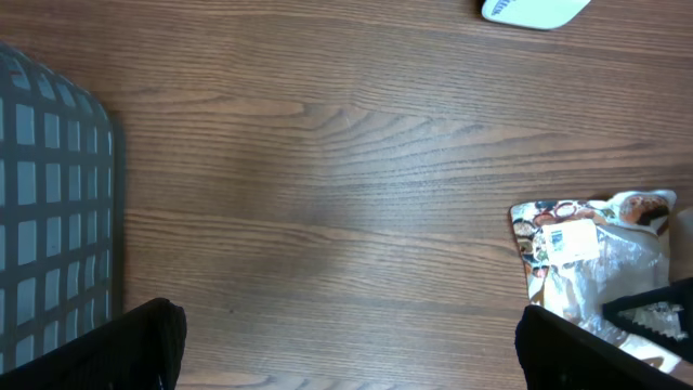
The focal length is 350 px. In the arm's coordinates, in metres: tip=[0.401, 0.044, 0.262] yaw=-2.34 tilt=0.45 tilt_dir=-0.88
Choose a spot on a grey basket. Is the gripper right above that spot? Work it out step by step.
Grey basket: pixel (61, 134)
Going straight down, the gripper lands at: (332, 226)
Error right in the picture ≈ -0.188 m
Error up in the picture ≈ 0.072 m
Picture right, in the arm's axes = (cos(yaw), sin(yaw)) = (cos(-2.34), sin(-2.34)) = (-0.696, -0.718)
Picture up, in the arm's axes = (-sin(yaw), cos(yaw)) = (0.718, -0.696)
Move = error right × picture right + error up × picture up = -0.188 × (-0.696, -0.718) + 0.072 × (0.718, -0.696) = (0.183, 0.085) m
Target = tip + move = (0.401, 0.044) + (0.183, 0.085) = (0.584, 0.129) m
Length of the move = √(0.183² + 0.085²) = 0.202 m
Lined up (within 0.02 m)? 0.202 ≥ 0.02, so no
